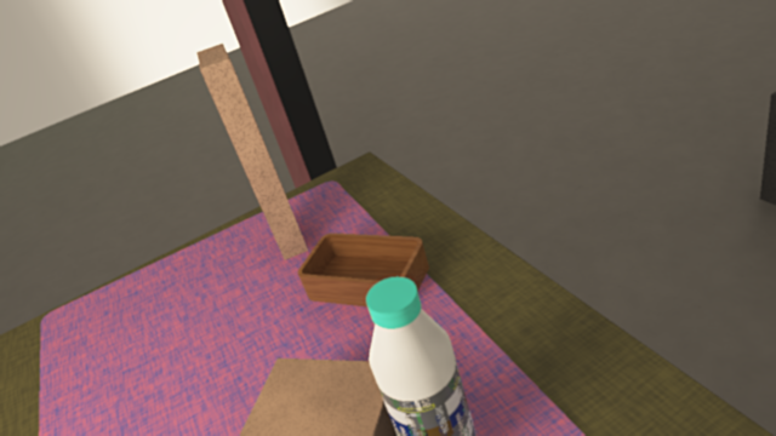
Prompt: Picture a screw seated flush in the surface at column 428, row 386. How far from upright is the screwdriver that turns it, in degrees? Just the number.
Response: 90

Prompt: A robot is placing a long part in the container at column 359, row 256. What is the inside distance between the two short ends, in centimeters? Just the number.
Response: 10.6

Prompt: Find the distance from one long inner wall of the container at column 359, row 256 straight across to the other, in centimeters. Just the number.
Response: 6.0

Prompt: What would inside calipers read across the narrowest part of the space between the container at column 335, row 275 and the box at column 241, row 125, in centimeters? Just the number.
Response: 3.8

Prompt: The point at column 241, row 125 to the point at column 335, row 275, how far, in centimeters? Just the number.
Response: 17.6

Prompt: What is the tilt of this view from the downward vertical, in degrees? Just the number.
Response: 56

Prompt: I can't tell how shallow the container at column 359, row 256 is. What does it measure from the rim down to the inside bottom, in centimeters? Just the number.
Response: 2.8

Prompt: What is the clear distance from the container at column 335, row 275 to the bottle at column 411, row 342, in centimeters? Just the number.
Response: 13.2

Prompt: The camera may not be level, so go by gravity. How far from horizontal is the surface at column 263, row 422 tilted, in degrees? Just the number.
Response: 0

